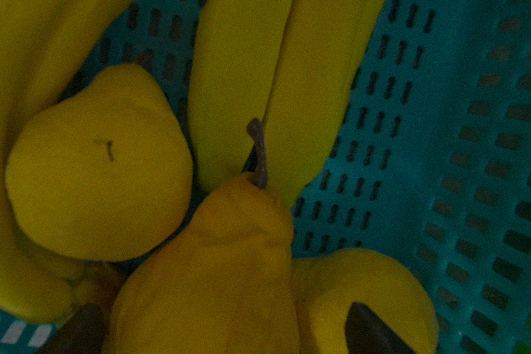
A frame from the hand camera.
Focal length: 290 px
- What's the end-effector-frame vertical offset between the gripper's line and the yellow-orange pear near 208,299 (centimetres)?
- up 1.5cm
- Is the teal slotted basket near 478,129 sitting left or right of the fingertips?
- right
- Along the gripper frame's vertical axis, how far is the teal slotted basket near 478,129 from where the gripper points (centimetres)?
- up 4.0cm
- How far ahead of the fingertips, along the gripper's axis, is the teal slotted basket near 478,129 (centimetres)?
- 5.3cm
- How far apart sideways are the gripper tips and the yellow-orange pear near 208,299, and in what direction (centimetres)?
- left 0.3cm
